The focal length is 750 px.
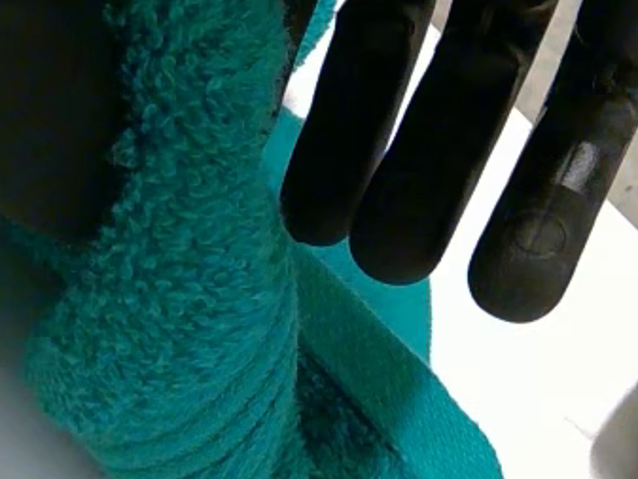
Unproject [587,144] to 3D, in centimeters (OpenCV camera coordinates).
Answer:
(4.1, -1.4, 11.8)

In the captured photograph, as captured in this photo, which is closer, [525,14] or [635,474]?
[525,14]

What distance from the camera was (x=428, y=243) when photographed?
125 millimetres

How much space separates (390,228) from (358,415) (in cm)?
4.2

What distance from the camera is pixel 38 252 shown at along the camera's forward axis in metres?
0.162

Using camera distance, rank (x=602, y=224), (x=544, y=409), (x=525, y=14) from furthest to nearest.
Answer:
(x=602, y=224) → (x=544, y=409) → (x=525, y=14)

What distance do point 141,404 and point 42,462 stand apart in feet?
0.159

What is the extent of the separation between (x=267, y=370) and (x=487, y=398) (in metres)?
0.168

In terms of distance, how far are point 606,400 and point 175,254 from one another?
0.278m

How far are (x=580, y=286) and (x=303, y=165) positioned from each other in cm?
31.1

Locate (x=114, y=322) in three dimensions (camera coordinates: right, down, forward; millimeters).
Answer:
(-26, 11, 94)

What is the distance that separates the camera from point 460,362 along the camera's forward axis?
0.260 meters

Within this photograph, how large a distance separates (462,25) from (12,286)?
104 mm

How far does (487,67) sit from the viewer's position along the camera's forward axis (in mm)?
124

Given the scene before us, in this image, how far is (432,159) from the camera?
0.124 metres

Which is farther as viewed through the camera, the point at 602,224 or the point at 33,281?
the point at 602,224

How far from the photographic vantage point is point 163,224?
0.293ft

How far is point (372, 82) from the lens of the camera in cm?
13.3

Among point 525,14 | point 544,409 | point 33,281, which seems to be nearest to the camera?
point 525,14

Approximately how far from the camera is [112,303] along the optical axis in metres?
0.093

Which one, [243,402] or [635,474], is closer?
[243,402]

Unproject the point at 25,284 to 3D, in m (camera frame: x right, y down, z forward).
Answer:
(-0.063, 0.010, 0.158)

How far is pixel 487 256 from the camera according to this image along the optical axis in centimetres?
12.0
